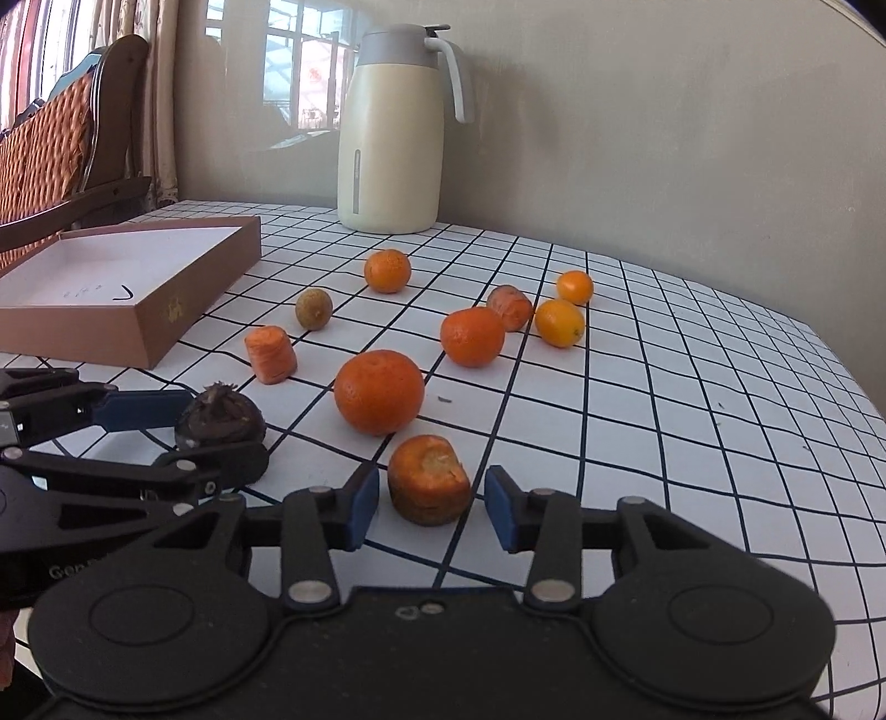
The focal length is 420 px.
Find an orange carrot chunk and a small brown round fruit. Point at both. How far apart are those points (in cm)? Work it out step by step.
Orange carrot chunk: at (428, 479), depth ≈ 15.2 cm
Small brown round fruit: at (314, 309), depth ≈ 26.8 cm
Offset across the image ≈ 11.4 cm
Depth offset = 26.8 - 15.2 = 11.6 cm
Distance = √(offset across the image² + depth offset²) = √(11.4² + 11.6²) = 16.3 cm
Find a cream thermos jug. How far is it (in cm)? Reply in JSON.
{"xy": [390, 132], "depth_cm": 41.4}
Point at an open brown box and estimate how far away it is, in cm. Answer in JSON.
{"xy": [171, 309], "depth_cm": 24.1}
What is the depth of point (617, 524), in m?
0.084
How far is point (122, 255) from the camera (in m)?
0.381
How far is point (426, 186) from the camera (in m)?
0.467
